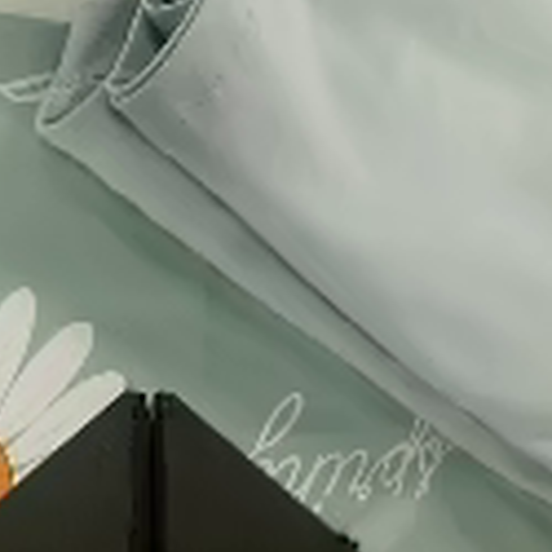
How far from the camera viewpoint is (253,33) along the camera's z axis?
33.1 centimetres

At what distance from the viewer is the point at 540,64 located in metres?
0.409

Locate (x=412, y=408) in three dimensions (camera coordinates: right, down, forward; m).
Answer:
(0.049, 0.047, 0.387)

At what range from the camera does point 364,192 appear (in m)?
0.363

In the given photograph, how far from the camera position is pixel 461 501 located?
40.6 cm

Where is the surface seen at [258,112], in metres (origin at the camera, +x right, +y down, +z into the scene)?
(-0.006, -0.052, 0.335)

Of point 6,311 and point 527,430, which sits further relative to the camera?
point 527,430

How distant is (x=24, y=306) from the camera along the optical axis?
292mm

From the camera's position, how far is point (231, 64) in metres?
0.327

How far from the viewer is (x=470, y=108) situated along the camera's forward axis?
389mm

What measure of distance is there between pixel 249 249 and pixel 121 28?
0.080 meters

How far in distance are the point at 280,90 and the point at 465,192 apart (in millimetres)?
87

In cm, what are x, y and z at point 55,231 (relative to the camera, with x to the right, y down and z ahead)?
(-6.2, -1.3, 29.7)

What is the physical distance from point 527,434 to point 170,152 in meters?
0.190

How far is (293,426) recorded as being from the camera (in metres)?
0.355

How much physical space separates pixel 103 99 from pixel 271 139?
6.1cm

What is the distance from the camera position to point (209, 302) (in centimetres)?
33.1

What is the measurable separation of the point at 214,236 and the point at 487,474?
0.516 feet

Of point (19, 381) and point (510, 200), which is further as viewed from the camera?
point (510, 200)
